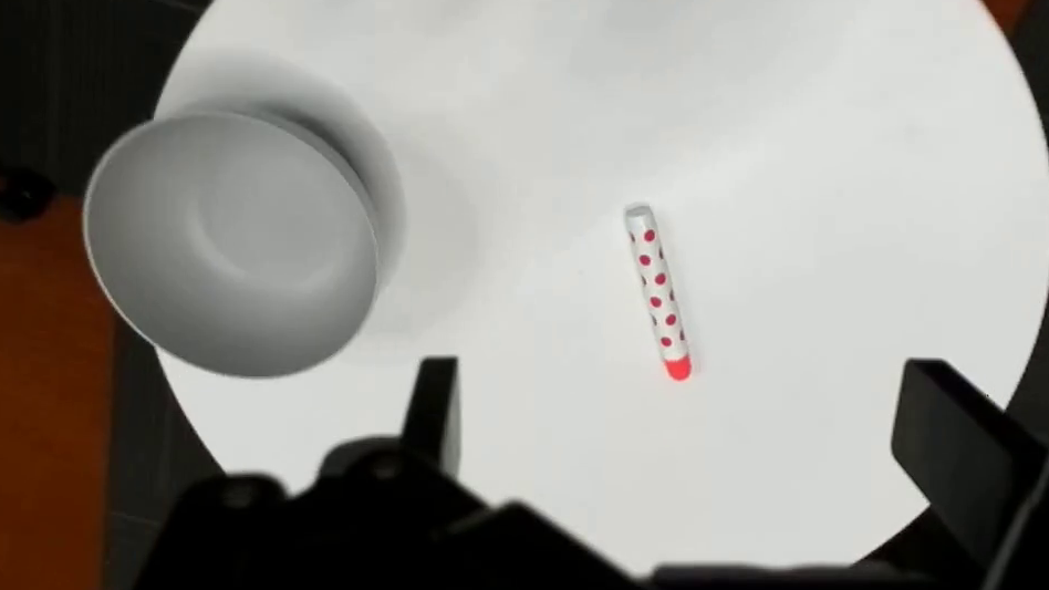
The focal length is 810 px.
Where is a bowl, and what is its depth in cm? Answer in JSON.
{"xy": [236, 240], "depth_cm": 53.8}
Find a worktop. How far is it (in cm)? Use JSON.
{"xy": [827, 151], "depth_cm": 49.3}
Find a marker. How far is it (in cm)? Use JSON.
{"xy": [656, 291], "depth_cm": 53.3}
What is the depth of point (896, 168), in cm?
49.6
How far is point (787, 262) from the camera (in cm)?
53.0
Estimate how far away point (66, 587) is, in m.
1.71
